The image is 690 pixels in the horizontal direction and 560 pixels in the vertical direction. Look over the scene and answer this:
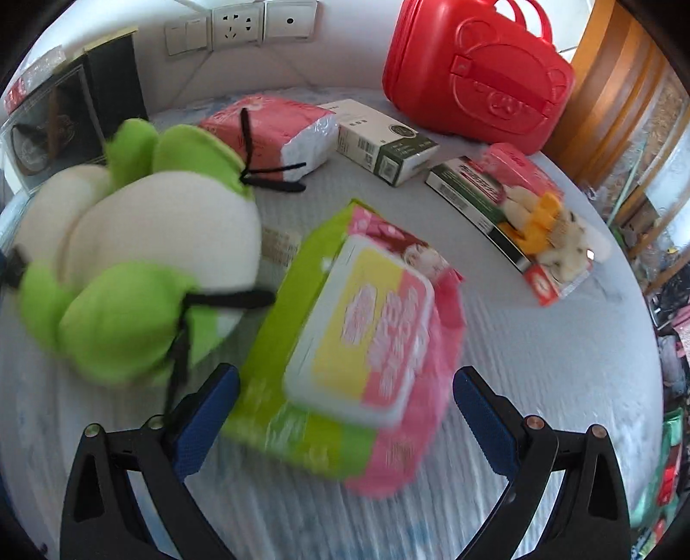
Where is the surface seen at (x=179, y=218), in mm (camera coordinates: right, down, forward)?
(-69, -31, 93)

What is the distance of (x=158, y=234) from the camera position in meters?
0.085

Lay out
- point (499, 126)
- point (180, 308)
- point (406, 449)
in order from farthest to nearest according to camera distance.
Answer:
point (499, 126) > point (406, 449) > point (180, 308)

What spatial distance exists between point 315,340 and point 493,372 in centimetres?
14.3

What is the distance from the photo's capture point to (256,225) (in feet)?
0.417

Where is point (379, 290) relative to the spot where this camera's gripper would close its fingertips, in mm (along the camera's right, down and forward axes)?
(19, -36, 6)

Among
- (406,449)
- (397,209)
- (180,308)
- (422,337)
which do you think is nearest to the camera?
(180,308)

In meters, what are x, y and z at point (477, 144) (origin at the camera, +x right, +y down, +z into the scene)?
(0.211, -0.233, 0.333)

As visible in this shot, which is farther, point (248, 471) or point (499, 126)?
point (499, 126)

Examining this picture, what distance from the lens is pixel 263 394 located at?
0.105m

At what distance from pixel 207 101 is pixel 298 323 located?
0.456 m

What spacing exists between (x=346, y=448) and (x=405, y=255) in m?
0.111

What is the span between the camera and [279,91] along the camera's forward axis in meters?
0.352

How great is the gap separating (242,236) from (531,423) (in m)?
0.139

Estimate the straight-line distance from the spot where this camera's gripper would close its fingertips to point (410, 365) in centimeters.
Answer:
3.5

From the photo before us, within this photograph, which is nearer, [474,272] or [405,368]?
[405,368]

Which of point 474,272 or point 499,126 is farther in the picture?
point 499,126

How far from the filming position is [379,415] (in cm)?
11.6

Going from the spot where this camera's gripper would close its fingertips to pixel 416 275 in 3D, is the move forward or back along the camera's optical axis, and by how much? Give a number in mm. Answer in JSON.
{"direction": "forward", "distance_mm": 22}

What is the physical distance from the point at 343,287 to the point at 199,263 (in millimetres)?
68

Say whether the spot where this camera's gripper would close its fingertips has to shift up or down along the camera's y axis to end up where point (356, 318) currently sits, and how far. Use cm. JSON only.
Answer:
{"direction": "up", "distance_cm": 2.2}

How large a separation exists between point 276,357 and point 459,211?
0.760 feet

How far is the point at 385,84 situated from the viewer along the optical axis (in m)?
0.313

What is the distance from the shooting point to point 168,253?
8.6 centimetres

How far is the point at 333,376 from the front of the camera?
0.112 meters

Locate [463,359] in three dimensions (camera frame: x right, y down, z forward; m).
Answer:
(0.086, 0.048, 0.173)

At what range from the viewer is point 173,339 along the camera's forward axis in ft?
0.277
